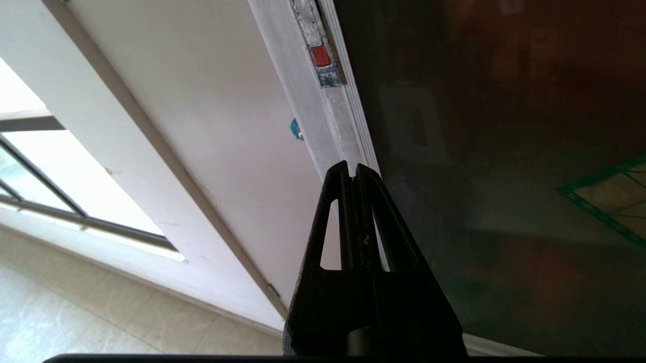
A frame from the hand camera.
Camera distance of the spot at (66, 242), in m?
2.47 m
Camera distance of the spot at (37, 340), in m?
2.09 m
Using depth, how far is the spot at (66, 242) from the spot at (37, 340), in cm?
69 cm
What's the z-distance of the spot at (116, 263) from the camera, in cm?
217 cm
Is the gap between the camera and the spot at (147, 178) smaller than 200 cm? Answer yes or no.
yes
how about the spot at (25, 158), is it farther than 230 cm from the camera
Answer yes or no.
no
